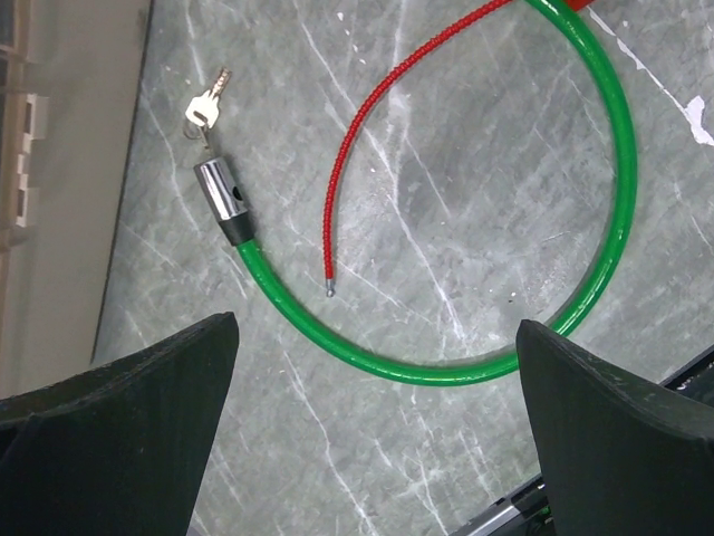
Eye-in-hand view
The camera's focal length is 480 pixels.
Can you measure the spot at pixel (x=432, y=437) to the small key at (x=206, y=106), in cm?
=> I'd say 29 cm.
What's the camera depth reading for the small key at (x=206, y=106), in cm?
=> Roughly 33 cm from the viewpoint.
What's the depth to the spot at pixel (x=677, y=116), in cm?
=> Somewhere near 27 cm.
